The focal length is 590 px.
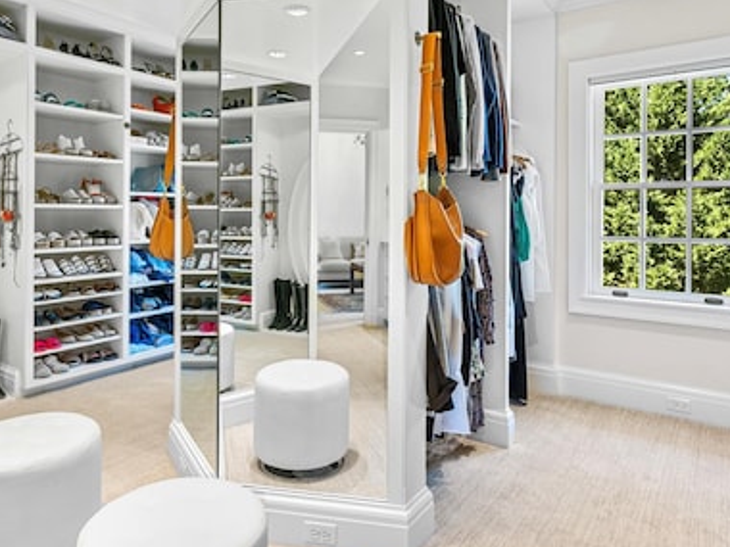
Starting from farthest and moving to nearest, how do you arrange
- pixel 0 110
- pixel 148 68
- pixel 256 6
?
1. pixel 256 6
2. pixel 148 68
3. pixel 0 110

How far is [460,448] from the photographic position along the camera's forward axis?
3.12 meters

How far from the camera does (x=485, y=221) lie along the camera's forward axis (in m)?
3.08

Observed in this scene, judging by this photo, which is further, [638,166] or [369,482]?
[638,166]

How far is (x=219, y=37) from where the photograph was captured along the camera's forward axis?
1951 millimetres

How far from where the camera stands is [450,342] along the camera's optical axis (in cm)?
252

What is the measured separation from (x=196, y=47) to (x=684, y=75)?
3.01m

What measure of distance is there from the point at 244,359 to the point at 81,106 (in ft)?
3.37

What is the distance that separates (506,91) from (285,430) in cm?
194

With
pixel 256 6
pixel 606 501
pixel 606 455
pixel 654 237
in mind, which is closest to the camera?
pixel 256 6

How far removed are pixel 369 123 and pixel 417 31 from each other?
0.38m

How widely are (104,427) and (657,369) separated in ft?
10.6

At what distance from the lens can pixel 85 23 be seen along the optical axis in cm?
152

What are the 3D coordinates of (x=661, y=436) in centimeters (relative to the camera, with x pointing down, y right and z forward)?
(88, 161, 335)

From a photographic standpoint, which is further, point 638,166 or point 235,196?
point 638,166

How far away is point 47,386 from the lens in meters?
1.53

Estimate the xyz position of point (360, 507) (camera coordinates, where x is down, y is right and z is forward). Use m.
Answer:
(0.83, -0.02, 2.16)

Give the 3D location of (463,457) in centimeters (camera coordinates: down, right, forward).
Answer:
(90, 48, 301)

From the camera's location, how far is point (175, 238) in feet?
6.06

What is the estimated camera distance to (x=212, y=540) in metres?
1.34

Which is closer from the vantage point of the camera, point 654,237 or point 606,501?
point 606,501

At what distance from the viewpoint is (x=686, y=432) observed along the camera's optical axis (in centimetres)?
342

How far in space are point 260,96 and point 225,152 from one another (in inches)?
9.1
